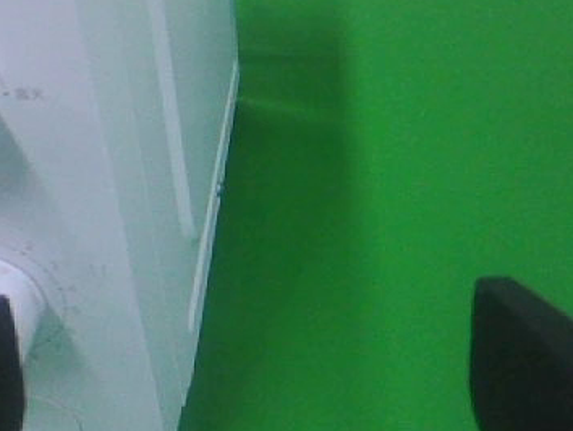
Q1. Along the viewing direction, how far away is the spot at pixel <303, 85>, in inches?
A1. 20.6 in

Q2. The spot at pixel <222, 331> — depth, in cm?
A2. 37.1 cm

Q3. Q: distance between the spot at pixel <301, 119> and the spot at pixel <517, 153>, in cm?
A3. 12.5 cm

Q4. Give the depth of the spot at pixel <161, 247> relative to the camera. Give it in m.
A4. 0.276 m

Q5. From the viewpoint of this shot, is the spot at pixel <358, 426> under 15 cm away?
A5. no

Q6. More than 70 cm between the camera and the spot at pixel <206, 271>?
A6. no

